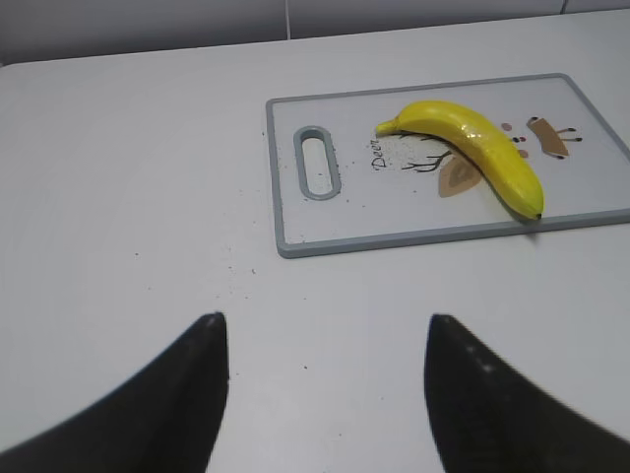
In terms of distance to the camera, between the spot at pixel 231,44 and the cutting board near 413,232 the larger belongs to the spot at pixel 231,44.
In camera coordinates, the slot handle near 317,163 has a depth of 19.6 in.
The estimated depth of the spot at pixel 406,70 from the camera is 23.9 in.
